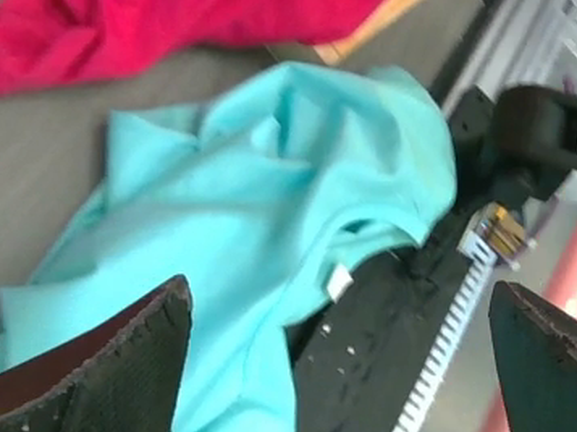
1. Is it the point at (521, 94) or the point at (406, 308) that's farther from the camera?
the point at (406, 308)
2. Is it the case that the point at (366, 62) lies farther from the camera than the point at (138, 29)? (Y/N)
Y
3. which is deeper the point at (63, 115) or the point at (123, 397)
the point at (63, 115)
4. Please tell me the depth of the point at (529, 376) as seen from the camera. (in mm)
111 mm
